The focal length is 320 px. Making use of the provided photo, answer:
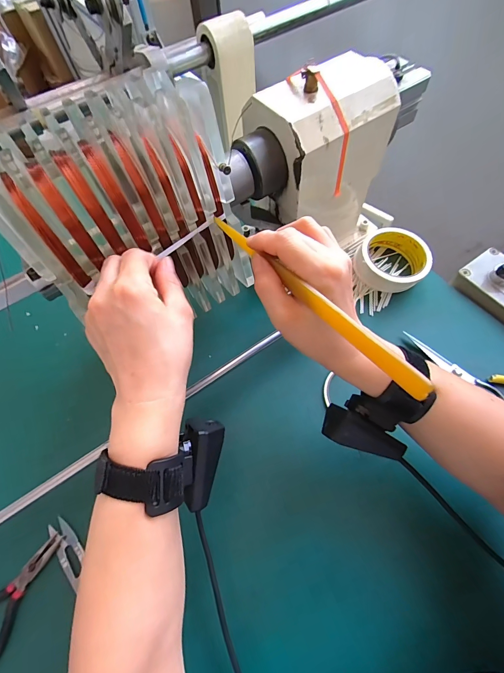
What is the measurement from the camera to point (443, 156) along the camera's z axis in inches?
43.49

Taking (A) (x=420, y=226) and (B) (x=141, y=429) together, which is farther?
(A) (x=420, y=226)

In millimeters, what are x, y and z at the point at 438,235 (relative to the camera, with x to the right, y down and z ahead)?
(735, -396, 1240)

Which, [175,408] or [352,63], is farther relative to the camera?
[352,63]

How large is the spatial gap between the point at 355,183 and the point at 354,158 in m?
0.04

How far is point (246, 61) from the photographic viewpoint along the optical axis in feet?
1.25

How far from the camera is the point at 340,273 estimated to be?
0.21 m

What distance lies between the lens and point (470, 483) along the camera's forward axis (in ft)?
0.89

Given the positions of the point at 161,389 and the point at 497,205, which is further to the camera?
the point at 497,205

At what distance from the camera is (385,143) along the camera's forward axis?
355mm

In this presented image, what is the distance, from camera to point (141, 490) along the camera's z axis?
0.21 metres

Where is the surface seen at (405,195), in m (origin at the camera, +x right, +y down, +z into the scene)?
(0.636, -0.581, 1.303)

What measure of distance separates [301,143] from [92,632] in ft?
1.31

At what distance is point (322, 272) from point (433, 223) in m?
1.30

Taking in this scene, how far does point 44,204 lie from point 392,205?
57.63 inches

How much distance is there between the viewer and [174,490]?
0.22 meters

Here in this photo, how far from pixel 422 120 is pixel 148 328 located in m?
1.37

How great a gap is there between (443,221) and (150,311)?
1334 mm

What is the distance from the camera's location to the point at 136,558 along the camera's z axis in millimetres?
202

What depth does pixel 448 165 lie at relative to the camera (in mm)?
1096

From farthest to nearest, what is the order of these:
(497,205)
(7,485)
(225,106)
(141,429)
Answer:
(497,205)
(7,485)
(225,106)
(141,429)

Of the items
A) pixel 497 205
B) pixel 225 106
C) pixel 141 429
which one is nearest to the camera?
pixel 141 429

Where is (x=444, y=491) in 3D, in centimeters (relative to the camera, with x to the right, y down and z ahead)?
(18.5, 14.9, 30.3)
